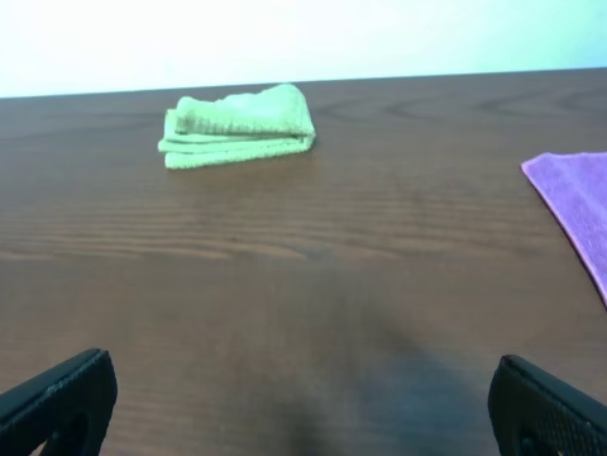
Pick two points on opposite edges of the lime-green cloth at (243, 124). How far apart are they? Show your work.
Physical size ≈ 15.2 cm
Edges: (164, 135), (308, 116)
Size in the image = √((308 − 164)² + (135 − 116)²) = 145 px
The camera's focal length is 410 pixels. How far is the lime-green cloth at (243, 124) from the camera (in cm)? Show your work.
Distance = focal length × physical size ÷ size in the image = 410 × 15.2 ÷ 145 = 43.0 cm
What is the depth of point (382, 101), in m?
0.524
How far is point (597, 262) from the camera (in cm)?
29.5
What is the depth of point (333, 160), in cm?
42.9
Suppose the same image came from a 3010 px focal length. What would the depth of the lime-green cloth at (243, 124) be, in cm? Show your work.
Distance = focal length × physical size ÷ size in the image = 3010 × 15.2 ÷ 145 = 315.5 cm
